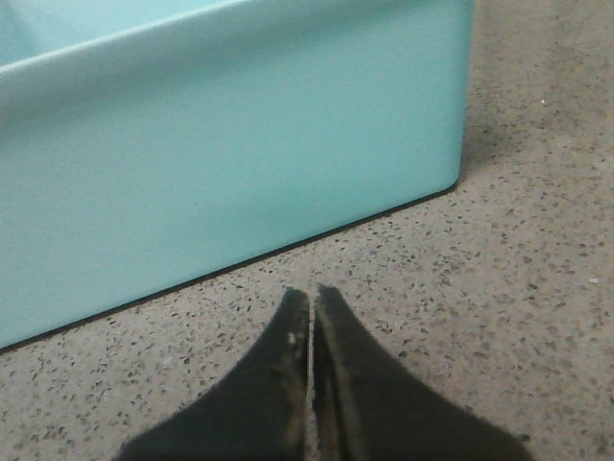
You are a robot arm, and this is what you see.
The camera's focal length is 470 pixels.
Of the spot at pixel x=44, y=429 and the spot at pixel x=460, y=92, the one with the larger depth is the spot at pixel x=460, y=92.
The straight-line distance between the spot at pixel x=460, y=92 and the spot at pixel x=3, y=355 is 207 millimeters.
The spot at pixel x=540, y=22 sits 350 millimeters from the camera.
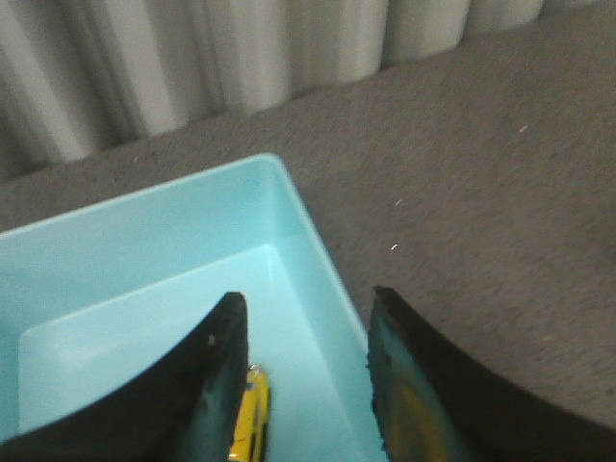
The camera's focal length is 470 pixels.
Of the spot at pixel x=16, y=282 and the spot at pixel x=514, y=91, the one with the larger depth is the spot at pixel x=514, y=91.
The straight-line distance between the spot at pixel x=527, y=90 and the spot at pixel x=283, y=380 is 464 millimeters.
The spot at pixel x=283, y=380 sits 355 millimeters from the camera.
